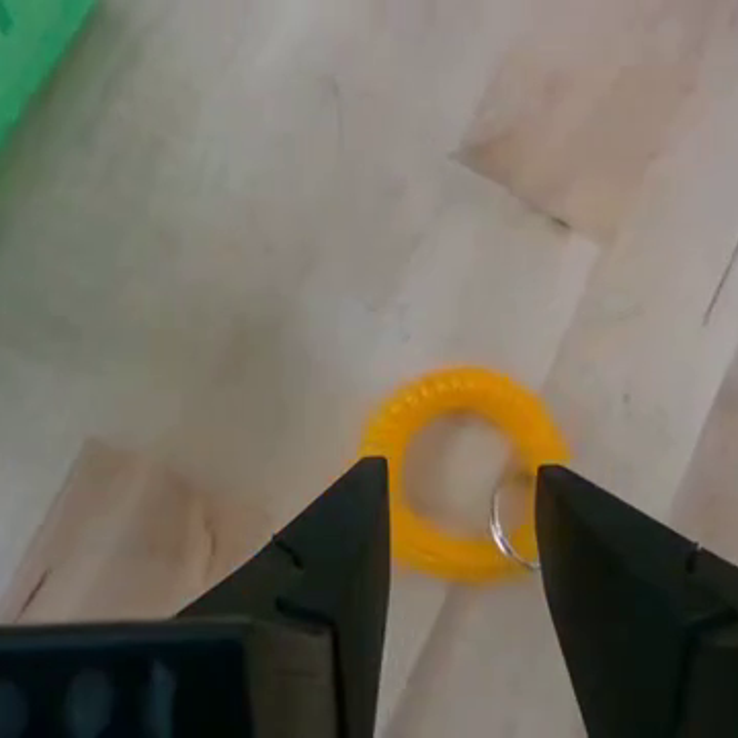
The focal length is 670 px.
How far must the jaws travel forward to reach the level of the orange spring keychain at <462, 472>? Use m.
0.06

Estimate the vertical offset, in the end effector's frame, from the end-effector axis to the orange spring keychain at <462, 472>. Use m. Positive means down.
0.03

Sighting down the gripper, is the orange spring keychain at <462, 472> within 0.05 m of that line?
yep

